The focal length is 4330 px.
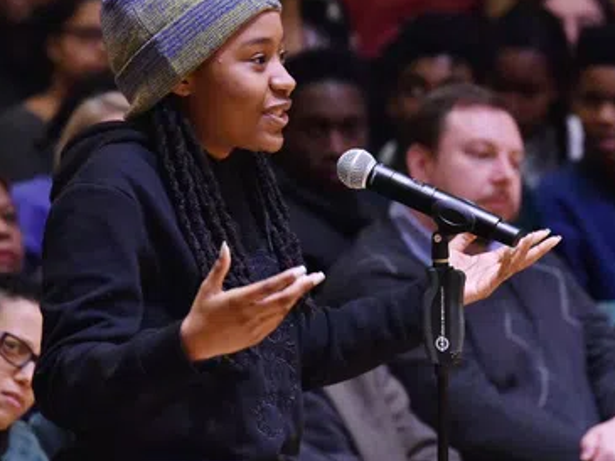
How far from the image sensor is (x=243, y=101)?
5381mm

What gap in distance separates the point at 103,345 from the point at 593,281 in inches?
212

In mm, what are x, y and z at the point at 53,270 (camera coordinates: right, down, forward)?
(-304, 47, 5168)

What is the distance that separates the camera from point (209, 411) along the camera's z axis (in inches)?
206

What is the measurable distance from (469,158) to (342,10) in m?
4.10

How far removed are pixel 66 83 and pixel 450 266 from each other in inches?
261

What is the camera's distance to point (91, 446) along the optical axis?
17.3 feet

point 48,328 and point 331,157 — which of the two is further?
point 331,157

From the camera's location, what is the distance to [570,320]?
857cm

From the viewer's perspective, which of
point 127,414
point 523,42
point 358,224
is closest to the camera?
point 127,414

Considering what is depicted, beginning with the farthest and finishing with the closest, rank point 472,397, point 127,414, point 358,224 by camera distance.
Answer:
point 358,224 → point 472,397 → point 127,414

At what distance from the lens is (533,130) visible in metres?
11.4

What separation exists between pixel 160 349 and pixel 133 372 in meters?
0.05

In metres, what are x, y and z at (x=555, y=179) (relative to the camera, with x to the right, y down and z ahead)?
(0.61, -0.13, 10.60)

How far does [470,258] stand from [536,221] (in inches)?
185

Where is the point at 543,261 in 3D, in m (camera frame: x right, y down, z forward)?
(0.47, 0.06, 8.67)

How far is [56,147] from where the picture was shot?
36.7ft

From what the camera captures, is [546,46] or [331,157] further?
[546,46]

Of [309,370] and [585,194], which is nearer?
[309,370]

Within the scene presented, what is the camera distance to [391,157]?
10.3 m

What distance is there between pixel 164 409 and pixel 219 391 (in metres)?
0.11

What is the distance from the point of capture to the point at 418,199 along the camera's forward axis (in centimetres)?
536

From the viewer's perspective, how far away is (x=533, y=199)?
10533 millimetres
